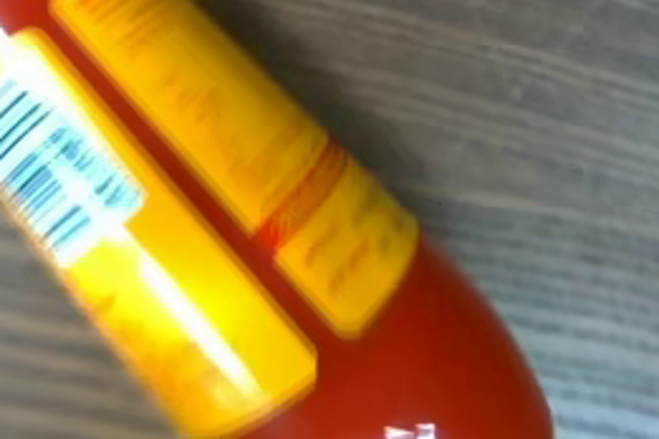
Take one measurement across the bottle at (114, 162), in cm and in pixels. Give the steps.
Actual size: about 4.7 cm
Edge pixels: (27, 238), (241, 53)
Apparent size = sqrt((241 - 27)^2 + (238 - 53)^2) = 283 px
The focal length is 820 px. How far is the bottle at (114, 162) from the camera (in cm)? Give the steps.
Depth = focal length * actual size / apparent size = 820 * 4.7 / 283 = 13.6 cm
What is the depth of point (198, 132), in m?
0.13
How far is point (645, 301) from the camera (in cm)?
19.2
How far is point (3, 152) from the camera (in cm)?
13.1
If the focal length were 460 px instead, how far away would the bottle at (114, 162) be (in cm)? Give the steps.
Depth = focal length * actual size / apparent size = 460 * 4.7 / 283 = 7.6 cm
